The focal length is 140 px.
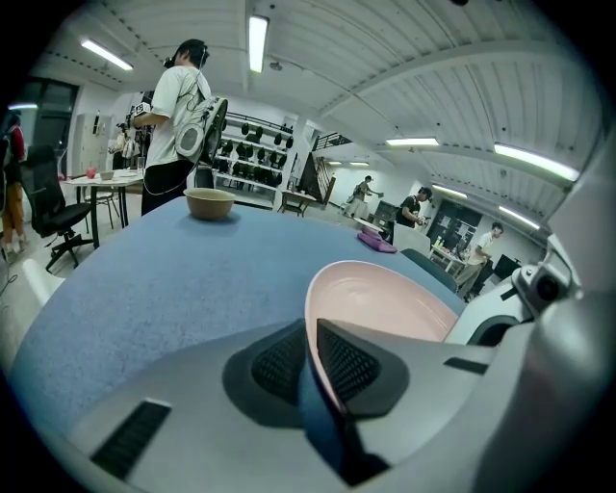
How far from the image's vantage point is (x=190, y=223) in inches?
8.94

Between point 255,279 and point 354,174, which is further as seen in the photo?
point 354,174

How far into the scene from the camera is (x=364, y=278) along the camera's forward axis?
0.217 m

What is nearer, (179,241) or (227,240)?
(179,241)

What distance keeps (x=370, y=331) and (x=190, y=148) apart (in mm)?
1011

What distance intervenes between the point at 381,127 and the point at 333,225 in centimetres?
341.4

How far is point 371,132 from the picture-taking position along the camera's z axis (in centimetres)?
277.1

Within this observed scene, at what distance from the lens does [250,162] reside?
8.728ft

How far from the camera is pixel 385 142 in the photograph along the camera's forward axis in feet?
9.675

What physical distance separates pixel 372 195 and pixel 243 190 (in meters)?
3.799

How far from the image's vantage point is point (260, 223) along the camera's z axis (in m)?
0.338

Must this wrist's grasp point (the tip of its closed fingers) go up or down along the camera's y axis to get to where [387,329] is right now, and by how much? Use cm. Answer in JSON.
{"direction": "down", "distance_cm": 5.3}

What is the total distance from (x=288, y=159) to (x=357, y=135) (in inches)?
77.11

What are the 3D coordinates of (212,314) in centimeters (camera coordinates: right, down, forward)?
(-8.3, 6.0, 10.8)

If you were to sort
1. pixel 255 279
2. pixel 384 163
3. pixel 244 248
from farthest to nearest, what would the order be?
pixel 384 163, pixel 244 248, pixel 255 279

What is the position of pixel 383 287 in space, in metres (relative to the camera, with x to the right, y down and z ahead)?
(0.128, 0.068, 0.219)

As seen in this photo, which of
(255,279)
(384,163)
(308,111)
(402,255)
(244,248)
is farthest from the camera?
(384,163)

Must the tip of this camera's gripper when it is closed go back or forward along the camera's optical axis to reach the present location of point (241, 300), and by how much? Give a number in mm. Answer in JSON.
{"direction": "forward", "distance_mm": 23}

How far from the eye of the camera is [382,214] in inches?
157.17

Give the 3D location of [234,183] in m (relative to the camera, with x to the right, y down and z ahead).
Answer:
(-1.798, -1.589, 3.263)

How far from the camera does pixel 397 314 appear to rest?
0.180 meters

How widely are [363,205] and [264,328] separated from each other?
4.540 m

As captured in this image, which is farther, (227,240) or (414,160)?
(414,160)

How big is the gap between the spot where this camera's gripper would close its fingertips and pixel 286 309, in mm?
45

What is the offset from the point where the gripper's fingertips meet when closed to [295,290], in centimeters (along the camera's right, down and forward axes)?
(-2.1, 0.1, 6.4)

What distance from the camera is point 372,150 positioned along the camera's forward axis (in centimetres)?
331.0

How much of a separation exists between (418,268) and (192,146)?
1.169m
